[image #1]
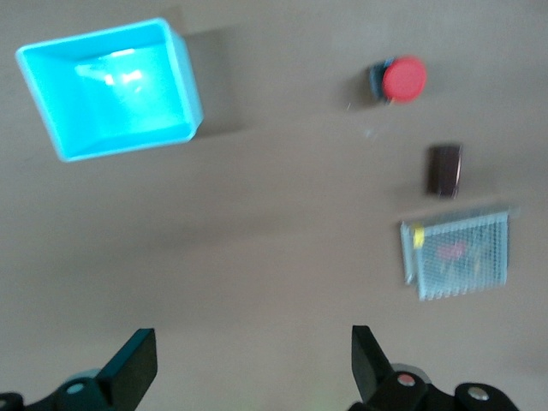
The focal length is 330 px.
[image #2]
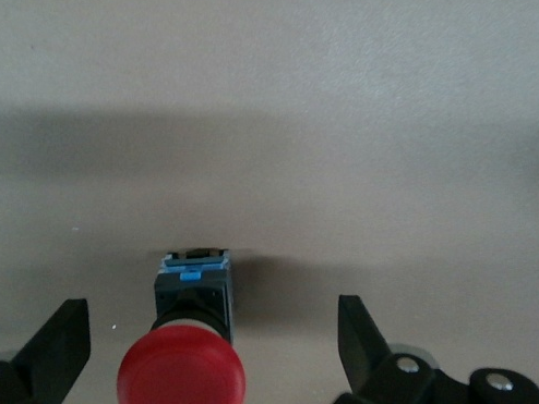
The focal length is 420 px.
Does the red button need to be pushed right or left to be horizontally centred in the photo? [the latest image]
right
